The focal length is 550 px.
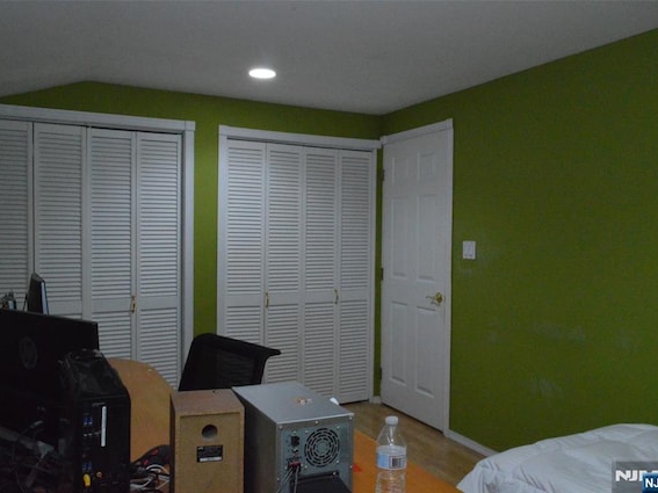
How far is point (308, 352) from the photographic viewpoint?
4.61 meters

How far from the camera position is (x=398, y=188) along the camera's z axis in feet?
15.2

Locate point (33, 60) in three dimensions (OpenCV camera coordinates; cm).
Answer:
(-159, -100, 292)

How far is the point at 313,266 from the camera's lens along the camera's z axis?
182 inches

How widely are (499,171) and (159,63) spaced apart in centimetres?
227

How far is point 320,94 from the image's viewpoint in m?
4.12

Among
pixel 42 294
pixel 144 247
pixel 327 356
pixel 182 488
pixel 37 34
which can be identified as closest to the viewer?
pixel 182 488

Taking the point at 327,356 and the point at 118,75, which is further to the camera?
the point at 327,356

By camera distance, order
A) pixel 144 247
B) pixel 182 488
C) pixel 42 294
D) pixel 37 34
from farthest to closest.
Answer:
pixel 144 247 → pixel 37 34 → pixel 42 294 → pixel 182 488

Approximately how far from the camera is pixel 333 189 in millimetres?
4694

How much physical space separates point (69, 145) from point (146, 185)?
1.87ft

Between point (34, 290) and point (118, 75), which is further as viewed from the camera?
point (118, 75)

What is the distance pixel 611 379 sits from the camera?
2976mm

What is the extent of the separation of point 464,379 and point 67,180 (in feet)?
10.2

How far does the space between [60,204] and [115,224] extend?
1.23 ft

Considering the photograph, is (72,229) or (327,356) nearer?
(72,229)

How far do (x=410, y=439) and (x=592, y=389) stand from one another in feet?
4.72

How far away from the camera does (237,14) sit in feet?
8.33

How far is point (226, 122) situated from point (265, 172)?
0.48m

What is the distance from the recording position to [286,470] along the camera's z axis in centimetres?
122

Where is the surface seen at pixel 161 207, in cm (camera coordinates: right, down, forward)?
(-123, -29, 402)

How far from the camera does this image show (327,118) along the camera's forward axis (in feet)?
15.2

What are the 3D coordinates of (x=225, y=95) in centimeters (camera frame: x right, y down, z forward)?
(-79, -115, 418)
